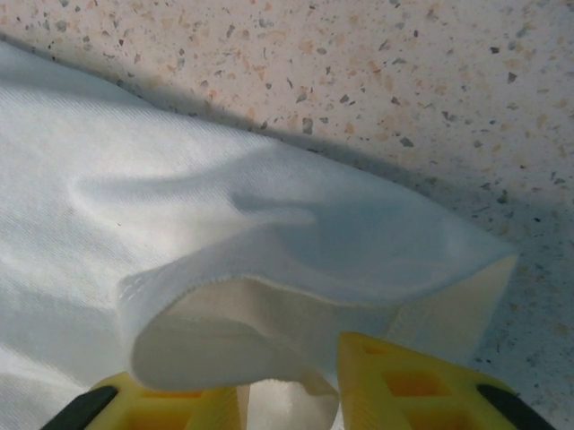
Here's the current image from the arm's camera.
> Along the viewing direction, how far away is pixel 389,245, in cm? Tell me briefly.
The camera sees pixel 389,245 at a depth of 9.1 centimeters.
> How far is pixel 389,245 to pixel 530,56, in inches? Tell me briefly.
The vector from pixel 389,245 to pixel 530,56 has a length of 2.4 inches.
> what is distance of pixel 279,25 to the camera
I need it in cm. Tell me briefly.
Pixel 279,25 has a depth from the camera of 9.9 centimeters.
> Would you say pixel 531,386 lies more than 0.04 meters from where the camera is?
yes
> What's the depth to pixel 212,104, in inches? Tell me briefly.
The camera is separated from pixel 212,104 by 4.1 inches.
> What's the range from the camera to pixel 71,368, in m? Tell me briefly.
Measured from the camera, pixel 71,368 is 0.115 meters away.
